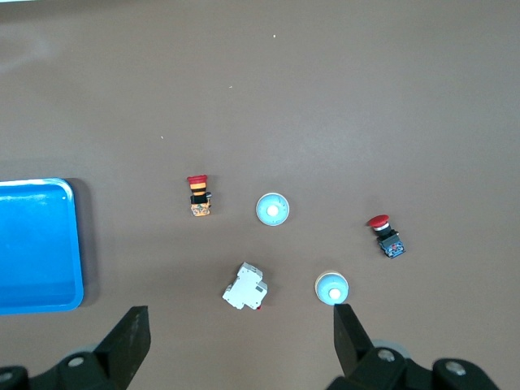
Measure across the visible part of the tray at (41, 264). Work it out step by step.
Real span ≈ 26.2 cm
Opposite edges: (36, 179), (42, 311)
Span in the image = sqrt((42 - 36)^2 + (311 - 179)^2) = 132 px
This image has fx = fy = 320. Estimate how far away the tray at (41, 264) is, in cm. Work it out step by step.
Depth = focal length * real span / span in the image = 320 * 26.2 / 132 = 63.5 cm
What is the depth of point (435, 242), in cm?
61.2
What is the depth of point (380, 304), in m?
0.624
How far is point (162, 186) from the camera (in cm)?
62.6
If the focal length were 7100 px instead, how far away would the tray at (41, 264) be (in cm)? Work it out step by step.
Depth = focal length * real span / span in the image = 7100 * 26.2 / 132 = 1409.2 cm
